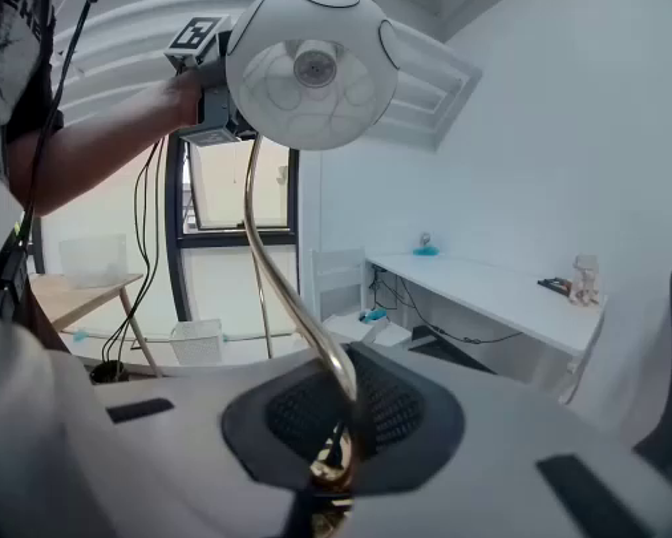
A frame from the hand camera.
Give me the direct distance from pixel (348, 253) to pixel (251, 316). Answer in meters. Answer: 1.00
Give the depth of pixel (213, 243) relative to the camera. Answer in meters. Answer: 1.38
Between pixel (348, 253) and pixel (234, 230), what's closest to the camera? Answer: pixel (348, 253)
How far does pixel (440, 96) sit from pixel (361, 312), in meters? Answer: 1.68
Can you tell how far pixel (440, 96) is from the camera, in meters? Answer: 1.09
From where the camera stands, is pixel (361, 312) or pixel (251, 316) closer? Answer: pixel (361, 312)
